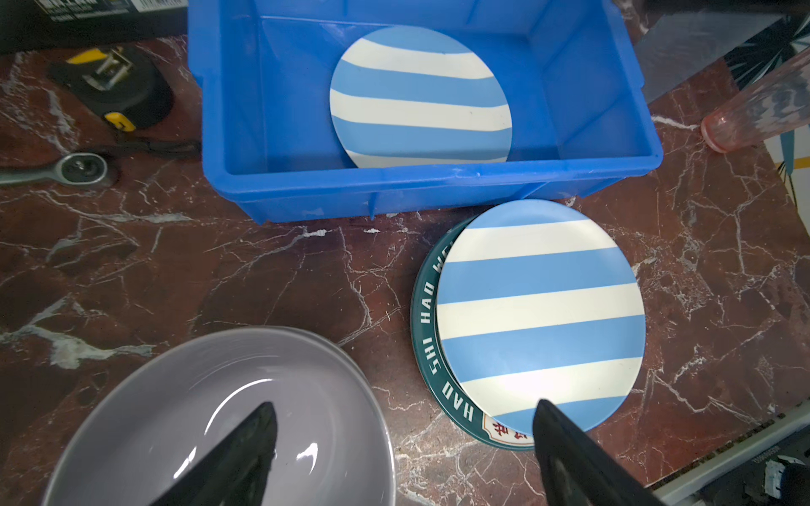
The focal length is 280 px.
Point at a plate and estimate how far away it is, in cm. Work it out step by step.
Pixel: (541, 306)
Edge pixels: (437, 323), (643, 308)
Span in pixels = √((643 − 437)² + (323 − 308)²) = 207 px
Real span ≈ 20.7 cm
Distance from the camera = focal length × real span / span in pixels = 280 × 20.7 / 207 = 28.0 cm
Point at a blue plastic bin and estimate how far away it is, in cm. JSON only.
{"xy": [265, 48], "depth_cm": 29.4}
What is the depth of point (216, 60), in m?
0.185
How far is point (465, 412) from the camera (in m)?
0.247
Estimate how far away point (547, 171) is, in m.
0.227
